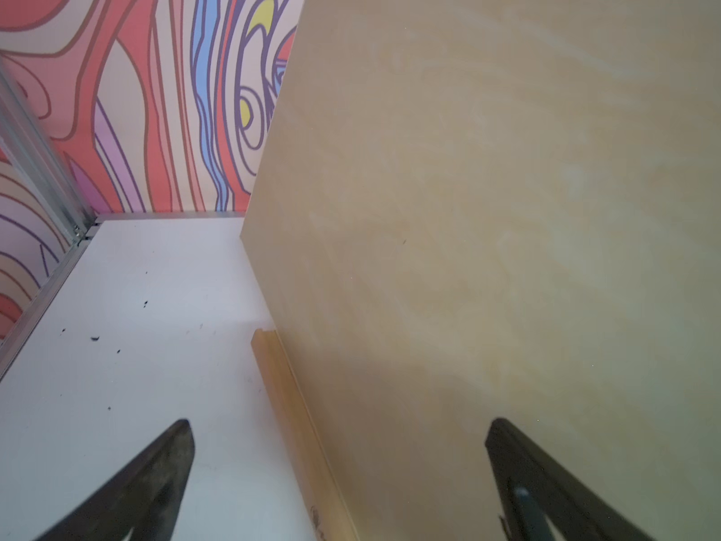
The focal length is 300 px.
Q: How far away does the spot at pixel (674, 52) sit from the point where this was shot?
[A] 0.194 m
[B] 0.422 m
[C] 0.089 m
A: [C] 0.089 m
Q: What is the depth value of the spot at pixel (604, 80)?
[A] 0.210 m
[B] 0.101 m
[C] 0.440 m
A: [B] 0.101 m
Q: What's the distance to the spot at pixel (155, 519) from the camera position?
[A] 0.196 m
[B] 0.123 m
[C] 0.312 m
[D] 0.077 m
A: [D] 0.077 m
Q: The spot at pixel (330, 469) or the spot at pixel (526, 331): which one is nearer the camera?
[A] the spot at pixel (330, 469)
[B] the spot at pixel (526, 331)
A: [B] the spot at pixel (526, 331)
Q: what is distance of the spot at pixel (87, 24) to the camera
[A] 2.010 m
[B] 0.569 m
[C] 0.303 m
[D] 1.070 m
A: [C] 0.303 m
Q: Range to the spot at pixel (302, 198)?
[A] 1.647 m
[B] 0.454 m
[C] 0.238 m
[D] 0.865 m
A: [C] 0.238 m
